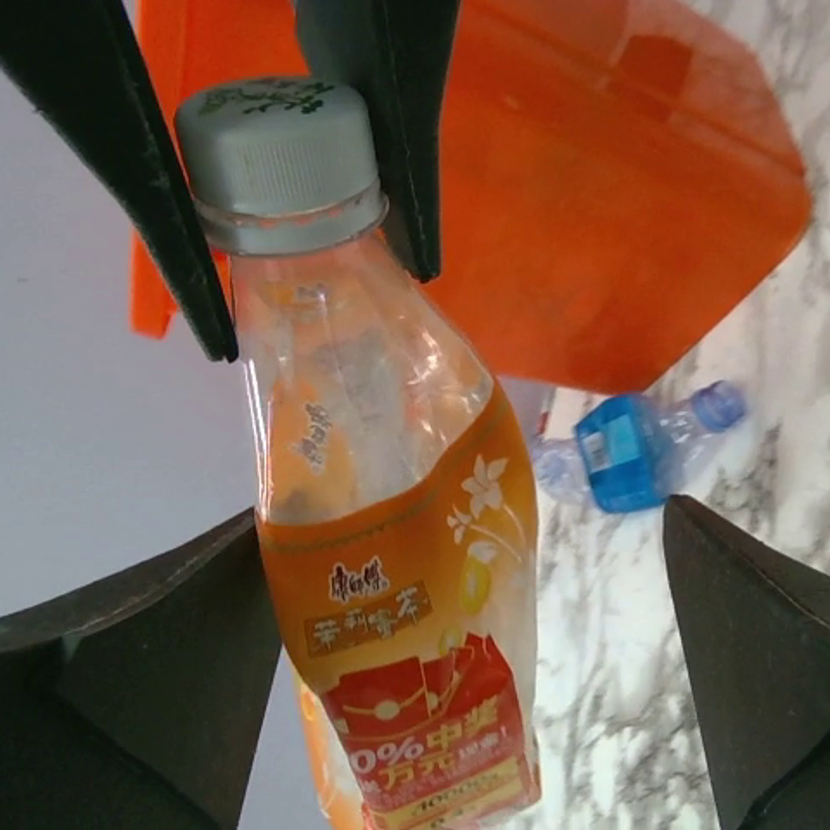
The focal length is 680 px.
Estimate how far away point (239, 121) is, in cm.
9.4
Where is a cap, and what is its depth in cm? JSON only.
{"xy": [275, 147], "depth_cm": 9.5}
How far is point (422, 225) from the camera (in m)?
0.12
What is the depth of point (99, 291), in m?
0.59
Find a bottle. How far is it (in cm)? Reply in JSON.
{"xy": [395, 514], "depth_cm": 11.0}
